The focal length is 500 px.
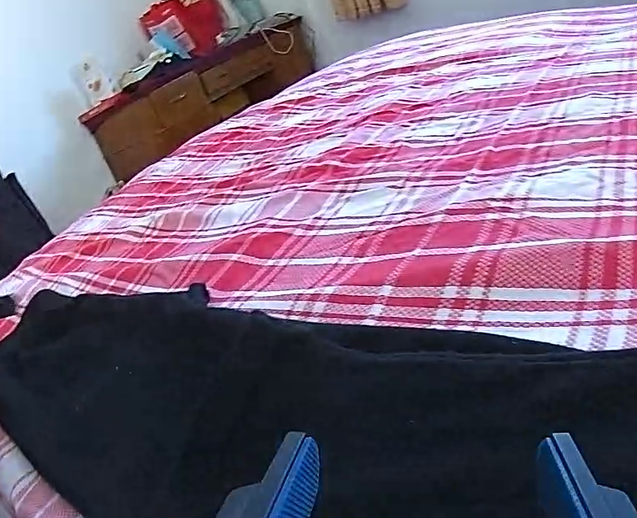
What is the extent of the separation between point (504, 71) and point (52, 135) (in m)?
2.047

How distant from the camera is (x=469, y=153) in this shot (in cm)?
38.9

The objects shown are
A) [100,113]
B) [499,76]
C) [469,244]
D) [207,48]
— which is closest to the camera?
[469,244]

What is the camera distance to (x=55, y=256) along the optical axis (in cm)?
62.2

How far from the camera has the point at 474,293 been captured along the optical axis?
0.228 m

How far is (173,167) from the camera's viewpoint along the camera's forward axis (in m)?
0.772

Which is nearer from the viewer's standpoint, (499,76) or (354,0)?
(499,76)

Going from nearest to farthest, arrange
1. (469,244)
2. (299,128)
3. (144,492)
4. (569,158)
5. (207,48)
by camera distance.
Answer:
(144,492) → (469,244) → (569,158) → (299,128) → (207,48)

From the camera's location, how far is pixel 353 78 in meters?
0.954

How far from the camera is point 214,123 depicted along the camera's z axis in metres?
2.077

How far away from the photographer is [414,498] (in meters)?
0.140

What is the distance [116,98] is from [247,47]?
0.672 metres

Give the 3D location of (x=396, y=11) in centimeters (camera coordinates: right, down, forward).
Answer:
(31.9, -120.5, 219.3)

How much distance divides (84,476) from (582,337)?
0.852 ft

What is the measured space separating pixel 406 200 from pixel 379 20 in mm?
2228

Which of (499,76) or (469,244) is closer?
(469,244)

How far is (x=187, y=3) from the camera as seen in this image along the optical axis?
7.658 ft

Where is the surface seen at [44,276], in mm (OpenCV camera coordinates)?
(-354, 12, 569)

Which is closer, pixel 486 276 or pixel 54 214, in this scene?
pixel 486 276

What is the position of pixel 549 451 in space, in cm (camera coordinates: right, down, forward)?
(4.9, 4.2, 9.3)

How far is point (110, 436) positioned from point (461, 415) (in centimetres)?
19.8

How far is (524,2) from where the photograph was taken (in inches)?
72.04

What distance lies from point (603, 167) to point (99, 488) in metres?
0.359
